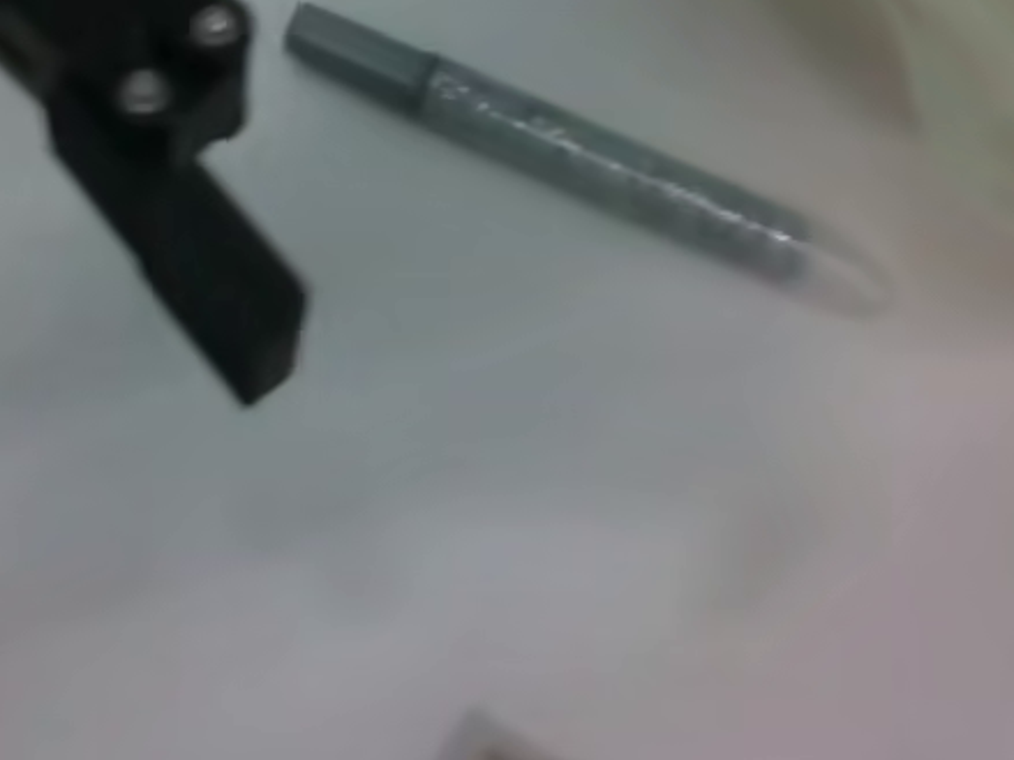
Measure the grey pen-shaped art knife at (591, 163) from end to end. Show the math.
Physical size ≈ 12.8 cm
Opposite edges: (288, 31), (885, 292)
Apparent size = √((885 − 288)² + (292 − 31)²) = 652 px
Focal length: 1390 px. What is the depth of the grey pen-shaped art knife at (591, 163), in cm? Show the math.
Depth = focal length × physical size / apparent size = 1390 × 12.8 / 652 = 27.3 cm
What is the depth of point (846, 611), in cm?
25.3
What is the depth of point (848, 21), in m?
0.290
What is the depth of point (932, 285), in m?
0.271
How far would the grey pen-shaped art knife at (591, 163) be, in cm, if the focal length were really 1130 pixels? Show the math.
Depth = focal length × physical size / apparent size = 1130 × 12.8 / 652 = 22.2 cm
